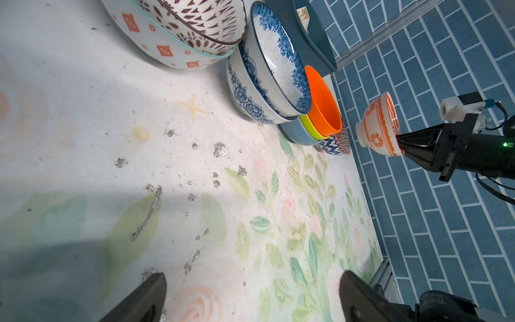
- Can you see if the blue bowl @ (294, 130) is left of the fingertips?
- no
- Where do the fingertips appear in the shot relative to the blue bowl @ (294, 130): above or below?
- In the shot, the fingertips are below the blue bowl @ (294, 130).
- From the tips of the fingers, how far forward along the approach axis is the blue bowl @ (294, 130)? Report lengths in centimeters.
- That'd be 22.5 centimeters.
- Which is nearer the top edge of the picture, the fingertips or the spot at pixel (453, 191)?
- The spot at pixel (453, 191) is closer to the top edge than the fingertips.
